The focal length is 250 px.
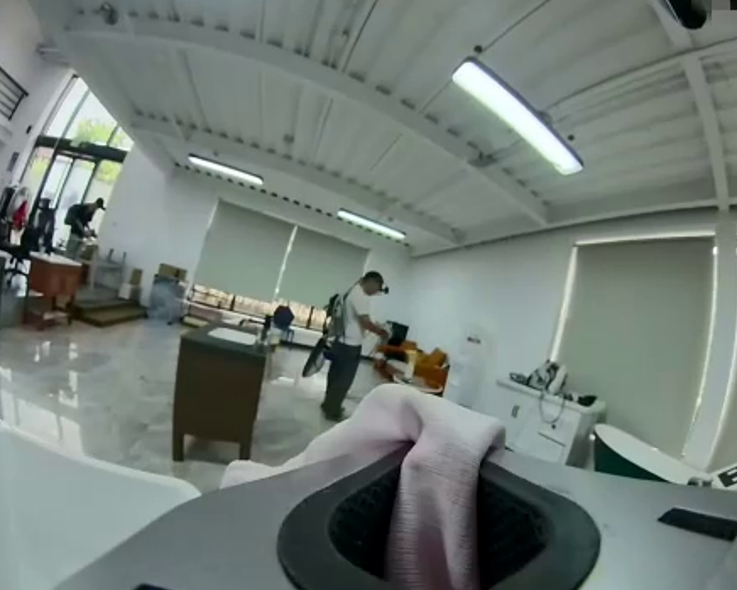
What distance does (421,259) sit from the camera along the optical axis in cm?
567.8

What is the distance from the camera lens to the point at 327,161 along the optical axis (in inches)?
132.11

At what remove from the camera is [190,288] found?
4290mm

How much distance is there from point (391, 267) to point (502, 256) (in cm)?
236.4

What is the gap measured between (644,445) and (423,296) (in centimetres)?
445.5

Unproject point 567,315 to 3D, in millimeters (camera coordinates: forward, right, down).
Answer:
(2364, 2239, 200)

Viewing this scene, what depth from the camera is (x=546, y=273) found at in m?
2.712

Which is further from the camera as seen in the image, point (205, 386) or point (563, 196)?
point (563, 196)

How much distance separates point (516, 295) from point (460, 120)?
2265 mm

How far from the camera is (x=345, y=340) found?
245.9cm

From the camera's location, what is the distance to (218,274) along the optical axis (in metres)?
4.409

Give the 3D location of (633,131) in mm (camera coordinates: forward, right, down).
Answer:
(1112, 1854, -1321)

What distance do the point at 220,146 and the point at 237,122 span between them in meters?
0.635

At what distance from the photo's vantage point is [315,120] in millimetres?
2555

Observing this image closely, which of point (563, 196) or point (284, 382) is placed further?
point (284, 382)

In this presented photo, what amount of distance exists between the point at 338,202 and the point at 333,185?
0.682 m

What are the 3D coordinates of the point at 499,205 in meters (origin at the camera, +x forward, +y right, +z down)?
(3.029, 1.675, -1.229)

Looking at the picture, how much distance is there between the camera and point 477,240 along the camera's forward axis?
12.758ft

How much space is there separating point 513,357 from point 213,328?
3.140 meters

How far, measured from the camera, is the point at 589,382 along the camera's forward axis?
1896 mm

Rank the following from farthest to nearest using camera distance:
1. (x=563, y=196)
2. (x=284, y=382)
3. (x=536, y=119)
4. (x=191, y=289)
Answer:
1. (x=191, y=289)
2. (x=284, y=382)
3. (x=563, y=196)
4. (x=536, y=119)

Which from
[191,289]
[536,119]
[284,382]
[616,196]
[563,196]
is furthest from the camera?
[191,289]

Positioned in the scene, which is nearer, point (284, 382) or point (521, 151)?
point (521, 151)
